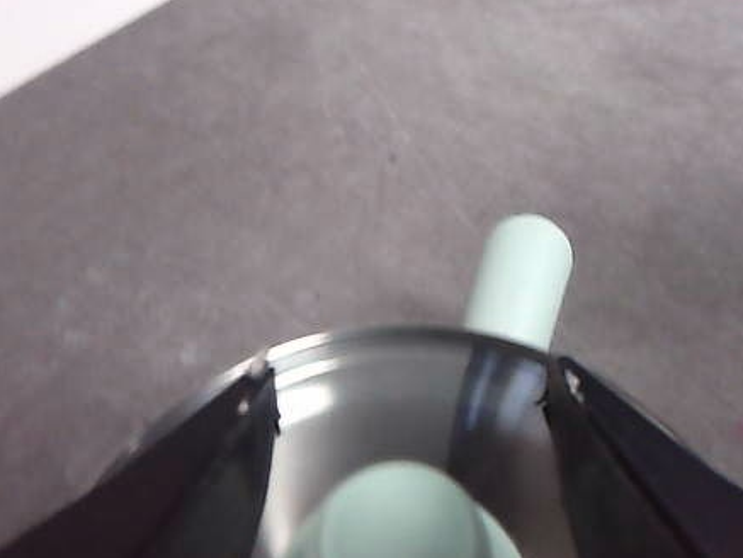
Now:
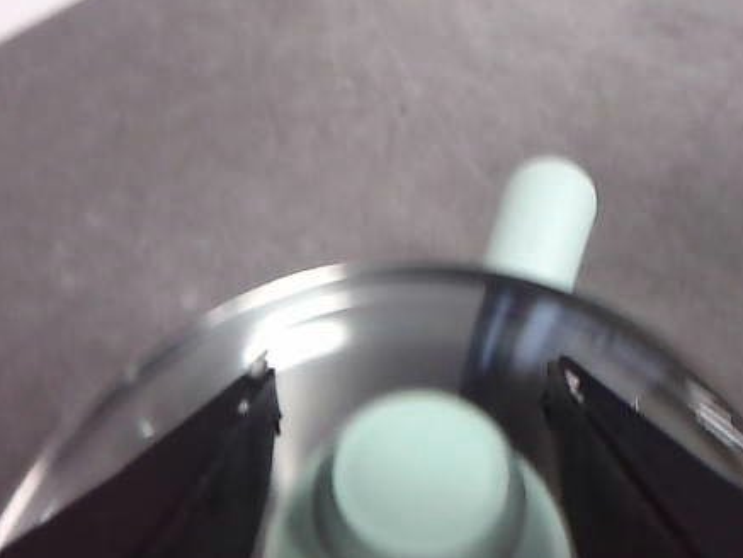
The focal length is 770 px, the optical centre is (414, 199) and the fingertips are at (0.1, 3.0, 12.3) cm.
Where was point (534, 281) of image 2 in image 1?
[514, 341]
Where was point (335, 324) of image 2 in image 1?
[328, 384]
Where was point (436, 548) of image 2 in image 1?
out of view
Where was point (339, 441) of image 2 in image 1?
[325, 510]
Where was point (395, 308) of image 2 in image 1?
[382, 370]
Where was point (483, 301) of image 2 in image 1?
[469, 360]
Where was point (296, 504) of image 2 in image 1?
out of view
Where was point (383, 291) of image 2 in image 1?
[373, 353]
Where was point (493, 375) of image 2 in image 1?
[475, 431]
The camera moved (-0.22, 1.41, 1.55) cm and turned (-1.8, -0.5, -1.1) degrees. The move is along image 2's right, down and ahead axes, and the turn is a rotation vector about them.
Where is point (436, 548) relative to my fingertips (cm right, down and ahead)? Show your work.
Match in image 1: out of view, so can't triangulate
Depth ≈ 10.8 cm
Right of the camera = (x - centre x) · depth / focal length = (436 - 414) · 10.8 / 770 = 0.3 cm
Down from the camera = (y - centre y) · depth / focal length = (548 - 199) · 10.8 / 770 = 4.9 cm
From the fingertips = (right, down, depth) - fingertips = (0.3, 4.9, 10.8) - (0.1, 3.0, 12.3) = (0.2, 1.9, -1.5) cm
Between the fingers? maybe
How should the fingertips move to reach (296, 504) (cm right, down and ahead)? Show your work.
Match in image 1: out of view, so can't triangulate
Depth ≈ 12.9 cm
Right of the camera = (x - centre x) · depth / focal length = (296 - 414) · 12.9 / 770 = -2.0 cm
Down from the camera = (y - centre y) · depth / focal length = (504 - 199) · 12.9 / 770 = 5.1 cm
From the fingertips = (right, down, depth) - fingertips = (-2.0, 5.1, 12.9) - (0.1, 3.0, 12.3) = (-2.1, 2.1, 0.6) cm
Between the fingers? no
